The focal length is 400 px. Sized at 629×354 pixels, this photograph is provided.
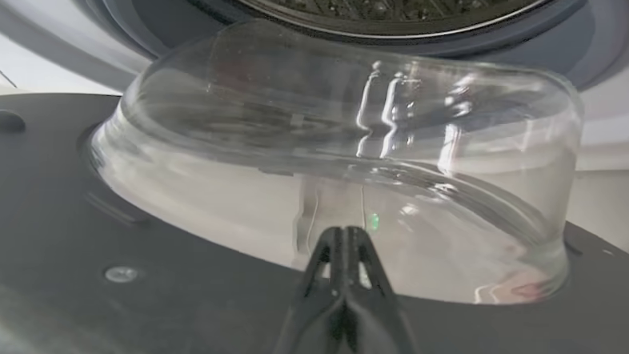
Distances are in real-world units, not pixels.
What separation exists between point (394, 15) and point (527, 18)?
181mm

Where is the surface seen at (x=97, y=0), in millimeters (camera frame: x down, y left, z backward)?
(-100, 123, -241)

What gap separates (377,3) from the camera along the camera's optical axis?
480mm

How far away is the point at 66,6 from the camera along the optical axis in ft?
0.820

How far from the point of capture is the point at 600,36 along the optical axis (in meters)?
0.208

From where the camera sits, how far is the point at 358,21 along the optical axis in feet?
1.586

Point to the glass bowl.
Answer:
(342, 149)

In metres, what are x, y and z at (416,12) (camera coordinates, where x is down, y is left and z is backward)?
(-0.186, -0.116, -0.464)

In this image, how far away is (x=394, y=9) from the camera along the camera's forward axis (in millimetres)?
475

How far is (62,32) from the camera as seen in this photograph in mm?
293

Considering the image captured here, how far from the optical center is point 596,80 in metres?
0.253

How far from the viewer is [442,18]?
437 mm
